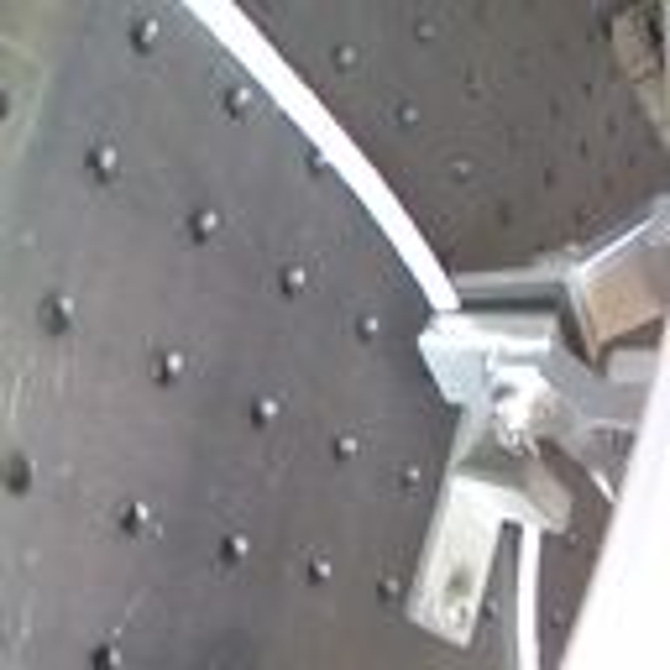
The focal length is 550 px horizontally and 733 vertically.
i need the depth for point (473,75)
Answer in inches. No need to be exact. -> approximately 7in
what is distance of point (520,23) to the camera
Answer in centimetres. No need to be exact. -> approximately 19cm
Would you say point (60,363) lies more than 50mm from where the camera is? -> yes
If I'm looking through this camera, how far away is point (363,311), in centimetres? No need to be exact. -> approximately 14cm
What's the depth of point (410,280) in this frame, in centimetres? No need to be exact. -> approximately 15cm
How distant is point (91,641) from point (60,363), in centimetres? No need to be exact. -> approximately 4cm
